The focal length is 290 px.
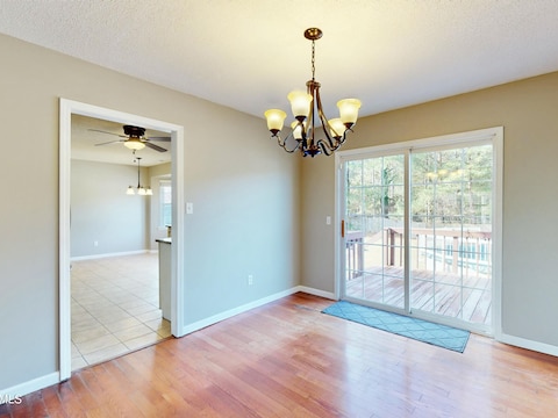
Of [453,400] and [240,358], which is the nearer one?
[453,400]

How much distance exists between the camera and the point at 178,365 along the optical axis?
2628 millimetres

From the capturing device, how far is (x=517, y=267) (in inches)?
103

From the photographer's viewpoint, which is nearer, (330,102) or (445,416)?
(445,416)

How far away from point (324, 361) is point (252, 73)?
264 centimetres

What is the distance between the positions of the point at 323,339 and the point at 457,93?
9.58 feet

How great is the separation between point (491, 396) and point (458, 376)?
0.26 m

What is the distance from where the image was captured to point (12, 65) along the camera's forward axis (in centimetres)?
228

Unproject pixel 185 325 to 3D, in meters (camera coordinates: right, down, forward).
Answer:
(-0.97, 1.24, 3.23)

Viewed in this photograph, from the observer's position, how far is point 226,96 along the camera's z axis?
3.29 meters

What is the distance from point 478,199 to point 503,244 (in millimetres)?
521

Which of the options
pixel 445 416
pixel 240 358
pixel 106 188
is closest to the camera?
pixel 445 416

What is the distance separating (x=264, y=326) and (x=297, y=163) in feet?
7.84

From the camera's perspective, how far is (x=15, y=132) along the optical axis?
2.30 metres

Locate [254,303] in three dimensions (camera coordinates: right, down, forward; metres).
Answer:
(-0.31, 1.25, 3.94)

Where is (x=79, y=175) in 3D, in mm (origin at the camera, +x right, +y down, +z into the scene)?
(-4923, -827, 7854)

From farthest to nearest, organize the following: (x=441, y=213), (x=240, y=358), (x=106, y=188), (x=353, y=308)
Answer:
(x=106, y=188)
(x=353, y=308)
(x=441, y=213)
(x=240, y=358)

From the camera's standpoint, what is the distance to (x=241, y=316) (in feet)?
12.0

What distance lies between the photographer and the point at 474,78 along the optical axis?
259cm

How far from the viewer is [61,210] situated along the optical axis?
2.47m

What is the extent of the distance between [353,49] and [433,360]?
2681mm

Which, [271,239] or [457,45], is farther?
[271,239]

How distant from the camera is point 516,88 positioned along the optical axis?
262cm
